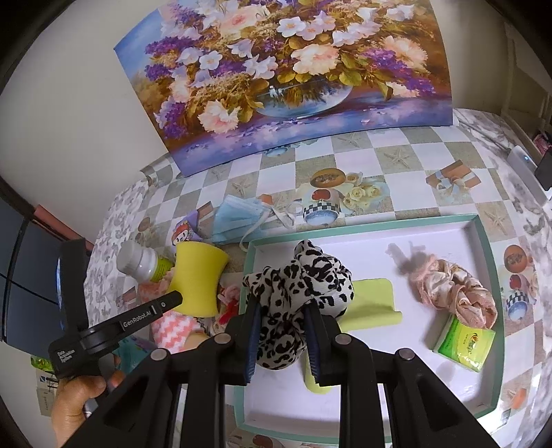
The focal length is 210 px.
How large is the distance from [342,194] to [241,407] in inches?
11.71

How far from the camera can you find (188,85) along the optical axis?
11.13 inches

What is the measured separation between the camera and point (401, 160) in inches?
10.36

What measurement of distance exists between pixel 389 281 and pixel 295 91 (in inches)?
12.39

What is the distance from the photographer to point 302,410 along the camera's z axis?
0.580 feet

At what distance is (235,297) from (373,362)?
20.6 centimetres

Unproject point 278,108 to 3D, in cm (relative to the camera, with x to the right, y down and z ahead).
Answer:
(-0.2, -23.1, 31.1)

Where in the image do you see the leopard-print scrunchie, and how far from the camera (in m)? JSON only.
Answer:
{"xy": [297, 293], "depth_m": 0.105}

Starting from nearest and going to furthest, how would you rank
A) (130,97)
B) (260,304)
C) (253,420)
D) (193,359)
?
(193,359)
(260,304)
(253,420)
(130,97)

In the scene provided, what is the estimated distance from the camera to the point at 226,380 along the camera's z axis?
2.52 inches

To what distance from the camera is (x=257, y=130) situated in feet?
1.141

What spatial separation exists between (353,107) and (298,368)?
0.387 meters

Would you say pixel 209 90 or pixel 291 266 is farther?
pixel 209 90

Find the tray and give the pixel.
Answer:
(483,248)

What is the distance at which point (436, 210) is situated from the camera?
0.711 feet

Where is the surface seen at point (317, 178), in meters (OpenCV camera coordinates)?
(0.056, -0.096, 0.304)

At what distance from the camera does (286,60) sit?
0.244 meters

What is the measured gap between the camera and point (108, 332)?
10.7 centimetres

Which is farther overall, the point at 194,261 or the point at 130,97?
the point at 130,97
